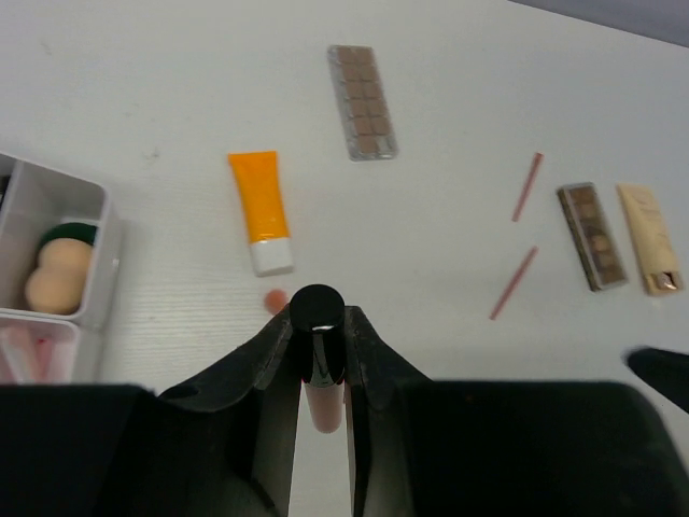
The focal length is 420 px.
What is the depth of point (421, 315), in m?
0.403
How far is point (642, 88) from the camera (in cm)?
57.7
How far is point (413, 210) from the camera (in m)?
0.429
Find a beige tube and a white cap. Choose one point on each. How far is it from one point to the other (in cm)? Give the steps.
Beige tube: pixel (659, 264), depth: about 49.8 cm
White cap: pixel (271, 255), depth: about 36.7 cm
Difference in the image plane: about 44.2 cm
Depth difference = 49.8 - 36.7 = 13.1 cm
Total distance = sqrt(difference in the image plane^2 + depth difference^2) = sqrt(44.2^2 + 13.1^2) = 46.1 cm
